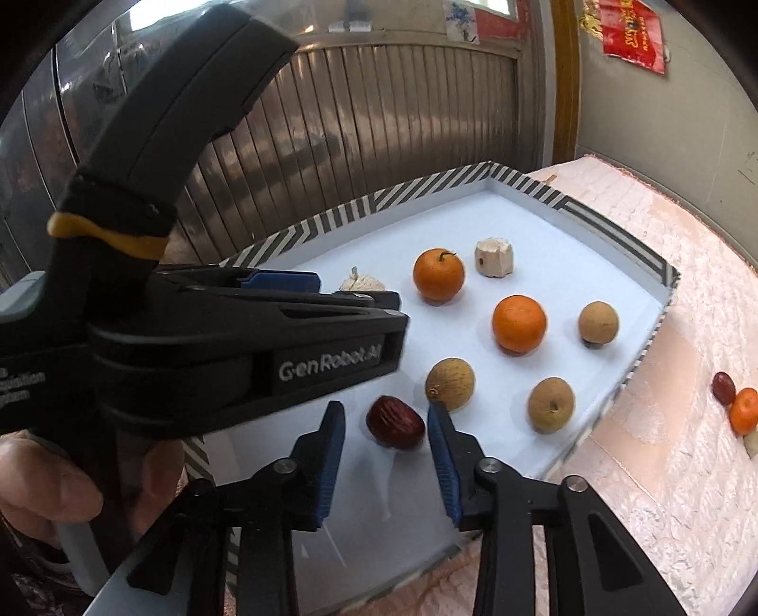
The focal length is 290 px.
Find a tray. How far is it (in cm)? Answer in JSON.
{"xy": [388, 529], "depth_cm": 10.6}
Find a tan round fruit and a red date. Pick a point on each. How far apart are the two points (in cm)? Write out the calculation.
Tan round fruit: pixel (551, 401), depth ≈ 11.2 cm
Red date: pixel (393, 422), depth ≈ 11.6 cm
Offset across the image ≈ 7.1 cm
Depth offset = 11.6 - 11.2 = 0.4 cm
Distance = √(offset across the image² + depth offset²) = √(7.1² + 0.4²) = 7.1 cm
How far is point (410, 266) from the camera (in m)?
0.21
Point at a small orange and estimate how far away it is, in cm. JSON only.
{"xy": [519, 321], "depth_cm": 13.7}
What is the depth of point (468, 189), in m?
0.27
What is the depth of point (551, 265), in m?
0.20
